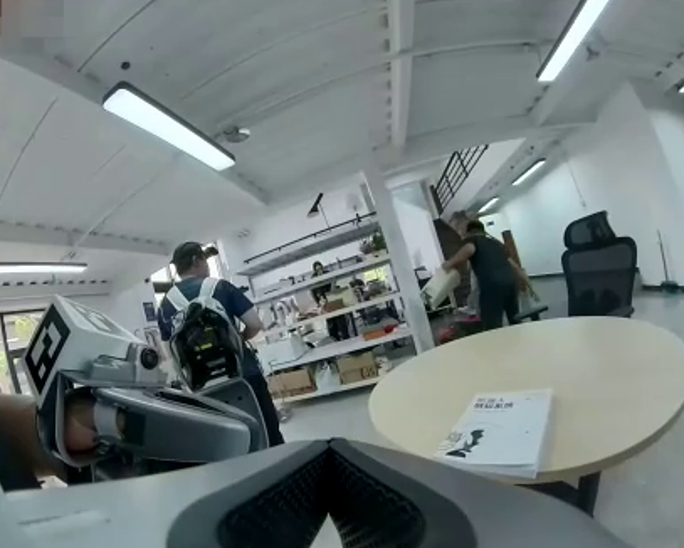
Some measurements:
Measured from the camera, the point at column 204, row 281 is 1.30 m away.
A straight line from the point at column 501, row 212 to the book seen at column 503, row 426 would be 7.24 m long.
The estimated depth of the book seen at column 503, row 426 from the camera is 0.39 m.
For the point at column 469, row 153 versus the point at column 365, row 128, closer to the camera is the point at column 365, row 128.
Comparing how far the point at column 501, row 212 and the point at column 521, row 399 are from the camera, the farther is the point at column 501, row 212.
